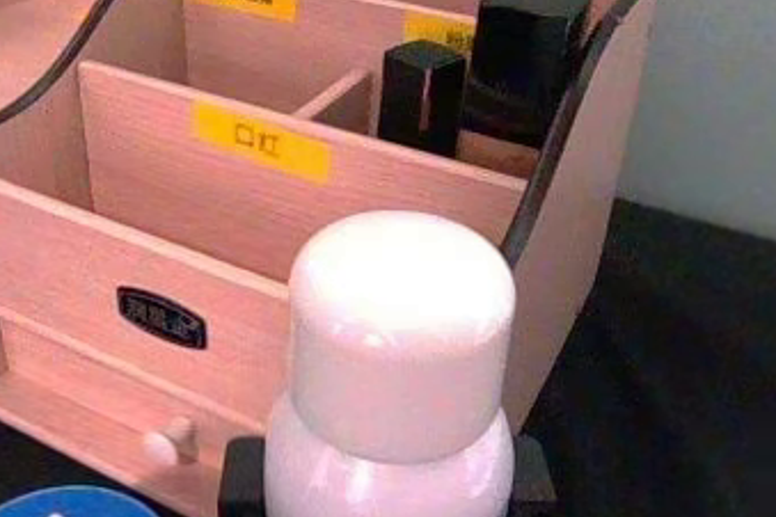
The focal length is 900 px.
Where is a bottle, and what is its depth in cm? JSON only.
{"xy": [388, 440], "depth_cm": 12.5}
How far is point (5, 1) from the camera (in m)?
0.408
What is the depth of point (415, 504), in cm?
12.8
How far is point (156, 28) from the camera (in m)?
0.337
